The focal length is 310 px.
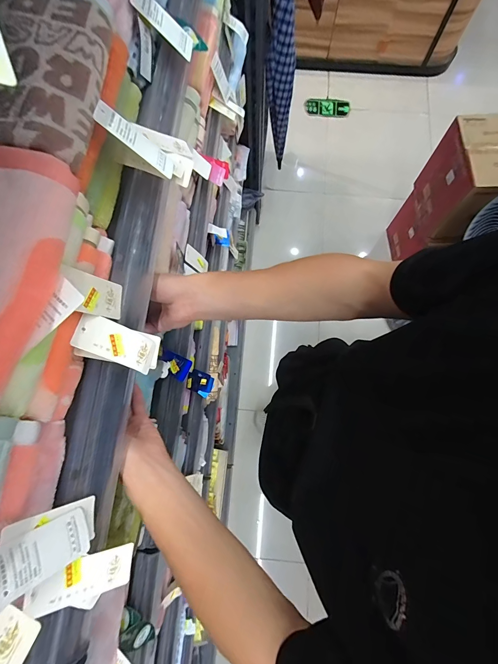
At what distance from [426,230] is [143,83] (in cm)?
118.6

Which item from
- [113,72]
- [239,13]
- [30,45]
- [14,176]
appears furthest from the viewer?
[239,13]

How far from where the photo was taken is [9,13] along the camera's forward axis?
265mm

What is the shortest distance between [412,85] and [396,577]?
2414 millimetres

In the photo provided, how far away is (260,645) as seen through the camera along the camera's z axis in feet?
0.946

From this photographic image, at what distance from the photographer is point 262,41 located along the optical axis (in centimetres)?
91.2

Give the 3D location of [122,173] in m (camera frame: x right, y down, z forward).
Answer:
(-0.137, -0.172, 0.341)

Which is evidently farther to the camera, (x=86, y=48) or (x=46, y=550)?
(x=86, y=48)

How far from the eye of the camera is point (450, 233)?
1185 millimetres

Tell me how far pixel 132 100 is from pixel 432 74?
2.233 meters

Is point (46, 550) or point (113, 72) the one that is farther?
point (113, 72)

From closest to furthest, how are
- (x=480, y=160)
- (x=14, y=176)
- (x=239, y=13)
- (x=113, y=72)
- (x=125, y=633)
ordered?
1. (x=14, y=176)
2. (x=113, y=72)
3. (x=125, y=633)
4. (x=239, y=13)
5. (x=480, y=160)

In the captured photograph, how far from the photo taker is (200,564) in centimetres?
31.1

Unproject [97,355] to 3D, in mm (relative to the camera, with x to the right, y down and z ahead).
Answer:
(-137, 22, 282)

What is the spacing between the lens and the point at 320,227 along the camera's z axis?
1.838 m

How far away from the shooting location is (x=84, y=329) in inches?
10.87

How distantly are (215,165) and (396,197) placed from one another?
54.85 inches

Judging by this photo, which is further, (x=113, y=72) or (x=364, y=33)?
(x=364, y=33)

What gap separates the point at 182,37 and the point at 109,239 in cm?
28.7

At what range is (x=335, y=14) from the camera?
5.163ft

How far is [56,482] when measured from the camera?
268 mm

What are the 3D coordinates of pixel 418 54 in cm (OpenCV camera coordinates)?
(92.9, -151.4, 169.7)

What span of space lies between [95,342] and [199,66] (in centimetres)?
56.2
